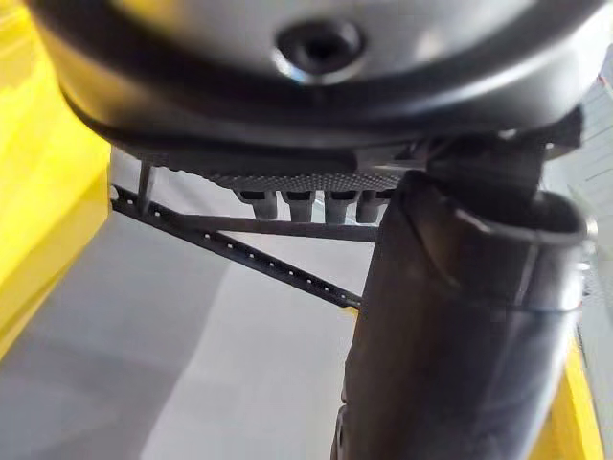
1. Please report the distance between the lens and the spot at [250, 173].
6.5 centimeters
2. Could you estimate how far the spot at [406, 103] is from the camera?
4.4 centimeters
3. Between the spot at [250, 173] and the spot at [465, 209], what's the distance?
4.4 centimeters
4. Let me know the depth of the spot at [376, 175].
6.6 centimeters
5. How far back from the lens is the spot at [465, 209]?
4.8 centimeters
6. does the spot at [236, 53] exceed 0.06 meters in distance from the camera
no
